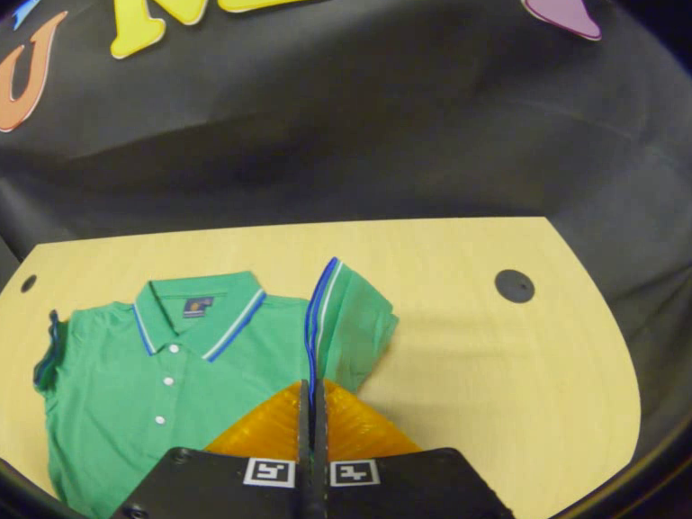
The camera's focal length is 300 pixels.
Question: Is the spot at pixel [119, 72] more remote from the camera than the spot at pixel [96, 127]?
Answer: No.

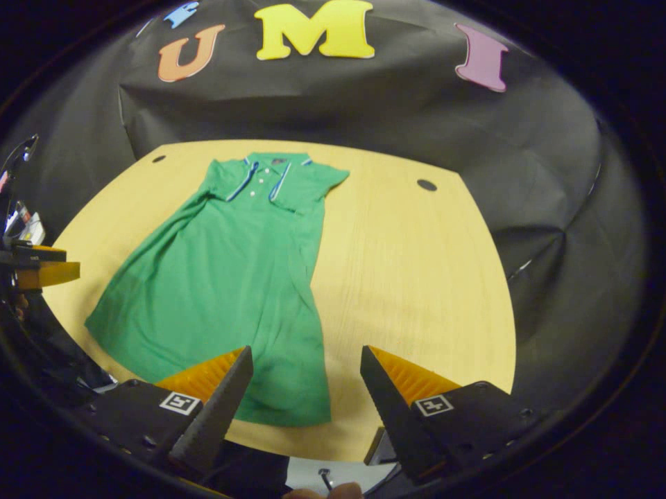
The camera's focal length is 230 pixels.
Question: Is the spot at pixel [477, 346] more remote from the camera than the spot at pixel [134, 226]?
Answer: No.

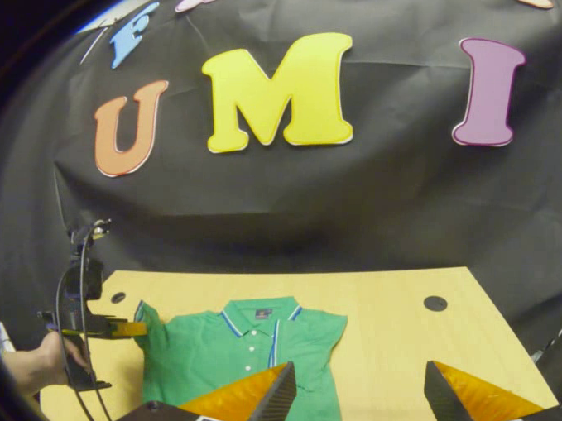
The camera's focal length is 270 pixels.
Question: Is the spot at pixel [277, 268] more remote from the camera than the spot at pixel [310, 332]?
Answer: Yes.

